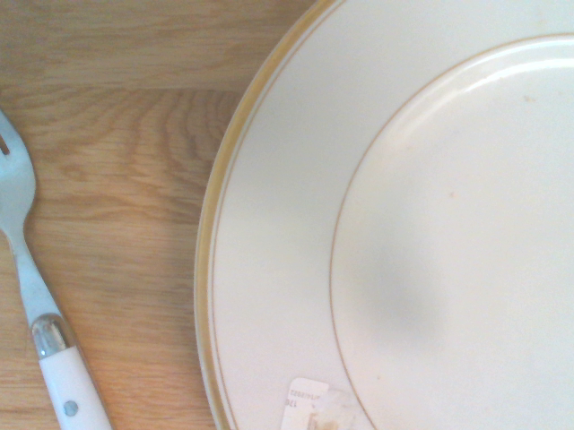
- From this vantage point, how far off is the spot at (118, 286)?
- Somewhere near 19.7 centimeters.
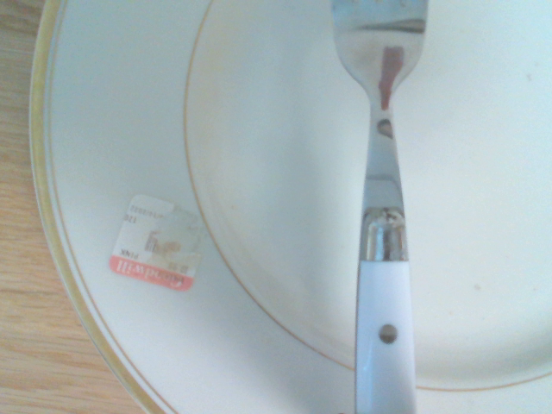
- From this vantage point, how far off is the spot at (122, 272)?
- Somewhere near 16.8 centimeters.
